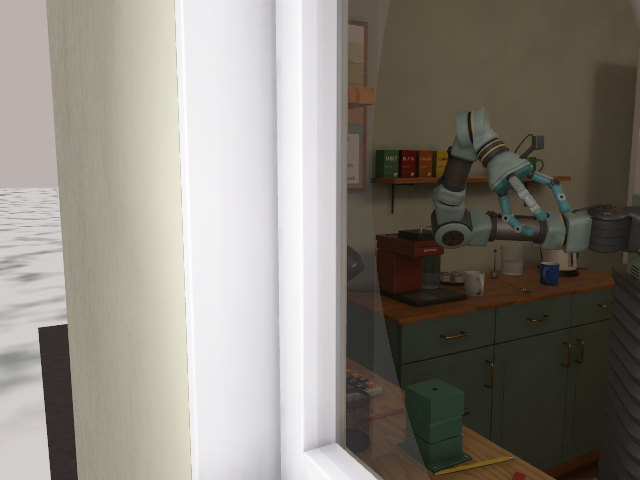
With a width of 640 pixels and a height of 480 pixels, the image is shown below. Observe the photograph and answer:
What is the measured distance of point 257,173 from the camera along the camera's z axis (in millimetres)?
374

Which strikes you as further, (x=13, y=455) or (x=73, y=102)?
(x=13, y=455)

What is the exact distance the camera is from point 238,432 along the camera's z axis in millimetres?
391

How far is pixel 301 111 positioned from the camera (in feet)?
1.121

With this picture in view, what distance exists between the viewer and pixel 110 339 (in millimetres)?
773

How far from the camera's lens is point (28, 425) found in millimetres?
3871

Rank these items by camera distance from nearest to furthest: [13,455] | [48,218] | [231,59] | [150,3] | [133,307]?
1. [231,59]
2. [150,3]
3. [133,307]
4. [13,455]
5. [48,218]

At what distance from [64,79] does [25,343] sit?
535.3 cm

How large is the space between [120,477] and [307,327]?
1.897 feet

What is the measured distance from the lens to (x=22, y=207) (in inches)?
989.69

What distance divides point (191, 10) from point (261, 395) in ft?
0.889

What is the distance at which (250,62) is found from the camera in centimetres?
36.3

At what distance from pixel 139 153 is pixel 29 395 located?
15.370 feet

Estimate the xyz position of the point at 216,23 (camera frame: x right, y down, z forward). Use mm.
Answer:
(-68, -142, 348)

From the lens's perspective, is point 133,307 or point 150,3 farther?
point 133,307

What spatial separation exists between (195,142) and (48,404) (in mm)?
3434

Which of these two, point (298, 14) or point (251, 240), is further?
point (251, 240)

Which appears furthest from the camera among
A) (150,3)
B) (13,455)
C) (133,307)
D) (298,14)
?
(13,455)

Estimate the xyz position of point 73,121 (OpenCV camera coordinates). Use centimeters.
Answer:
(-49.8, -23.9, 107.6)

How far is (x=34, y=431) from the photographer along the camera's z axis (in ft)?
12.409

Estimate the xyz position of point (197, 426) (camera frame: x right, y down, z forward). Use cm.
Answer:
(-8.6, 13.1, 37.5)

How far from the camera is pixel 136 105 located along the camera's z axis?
0.485 meters

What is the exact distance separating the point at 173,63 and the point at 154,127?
7.8cm
